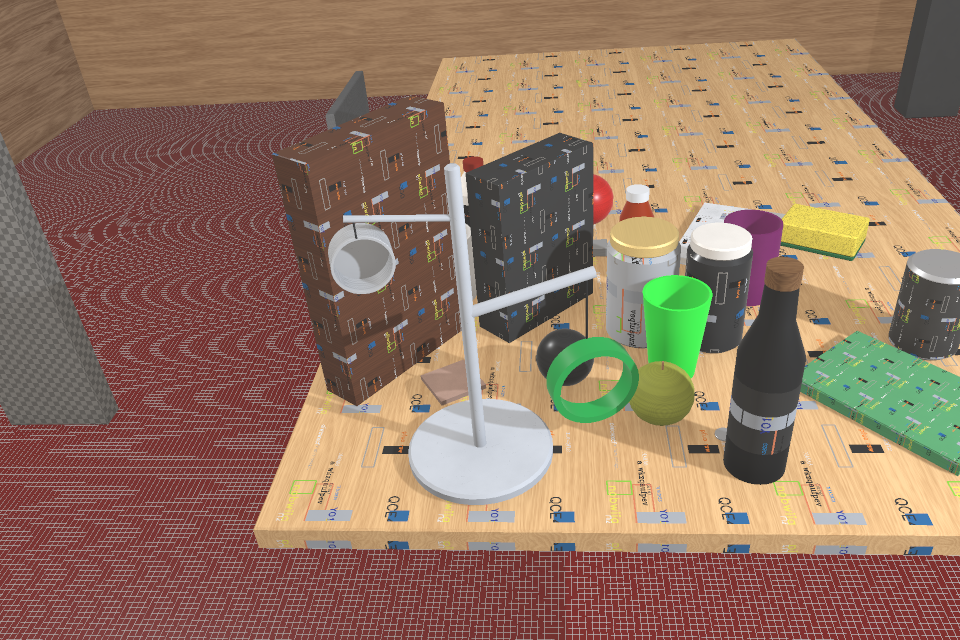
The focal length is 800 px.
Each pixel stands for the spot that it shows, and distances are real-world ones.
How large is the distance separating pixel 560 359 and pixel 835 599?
1.18 meters

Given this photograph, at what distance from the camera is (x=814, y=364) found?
90.6 cm

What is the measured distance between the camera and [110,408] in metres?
2.27

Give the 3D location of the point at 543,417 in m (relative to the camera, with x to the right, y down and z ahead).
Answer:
(0.071, 0.109, 0.887)

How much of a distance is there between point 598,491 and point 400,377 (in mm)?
297

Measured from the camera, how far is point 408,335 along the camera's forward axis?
95.9 cm

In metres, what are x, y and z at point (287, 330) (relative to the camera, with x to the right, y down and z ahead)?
(-0.630, 0.034, 2.604)

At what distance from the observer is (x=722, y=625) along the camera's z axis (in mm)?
1590

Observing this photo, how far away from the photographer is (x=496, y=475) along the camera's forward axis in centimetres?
79.9

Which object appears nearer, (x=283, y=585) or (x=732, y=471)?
(x=732, y=471)

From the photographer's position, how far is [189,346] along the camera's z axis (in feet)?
8.43

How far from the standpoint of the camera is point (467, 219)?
3.849ft

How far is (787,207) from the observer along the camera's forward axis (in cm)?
125.9

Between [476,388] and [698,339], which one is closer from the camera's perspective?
[476,388]

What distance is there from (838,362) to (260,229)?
2709 millimetres

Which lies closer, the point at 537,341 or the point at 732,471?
the point at 732,471

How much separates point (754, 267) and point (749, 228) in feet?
0.23
